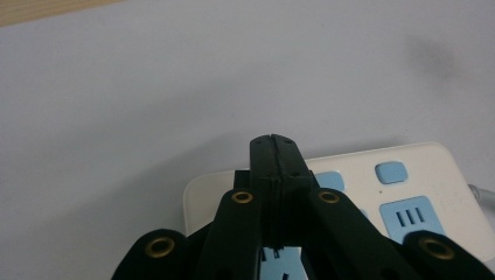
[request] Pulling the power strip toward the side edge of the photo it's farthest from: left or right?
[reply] Left
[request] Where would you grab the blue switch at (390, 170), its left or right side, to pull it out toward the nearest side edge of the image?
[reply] Right
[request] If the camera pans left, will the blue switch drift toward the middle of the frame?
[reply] No
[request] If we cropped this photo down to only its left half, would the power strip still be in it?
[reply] No
